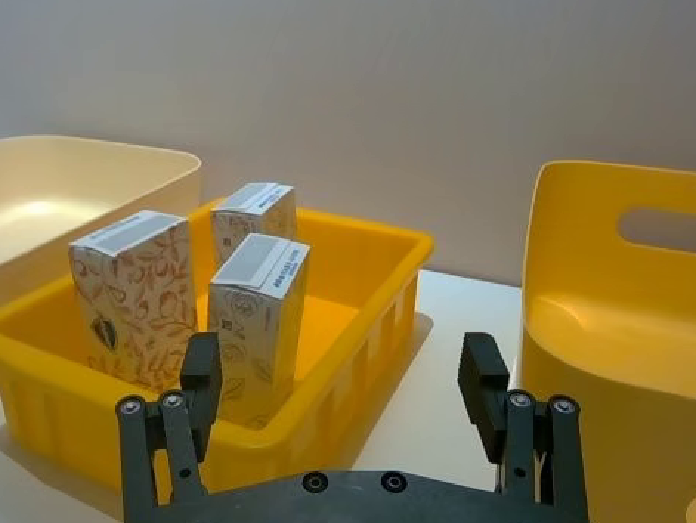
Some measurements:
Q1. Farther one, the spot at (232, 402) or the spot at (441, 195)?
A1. The spot at (441, 195).

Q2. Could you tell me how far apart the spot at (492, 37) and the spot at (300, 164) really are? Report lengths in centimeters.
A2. Around 19.7 centimeters.

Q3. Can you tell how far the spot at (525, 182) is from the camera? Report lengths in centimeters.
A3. Around 47.6 centimeters.

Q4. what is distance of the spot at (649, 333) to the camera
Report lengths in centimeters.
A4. Around 45.4 centimeters.

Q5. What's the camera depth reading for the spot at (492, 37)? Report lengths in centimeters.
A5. Around 44.0 centimeters.

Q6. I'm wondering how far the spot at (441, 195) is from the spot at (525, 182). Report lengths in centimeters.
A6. Around 6.9 centimeters.

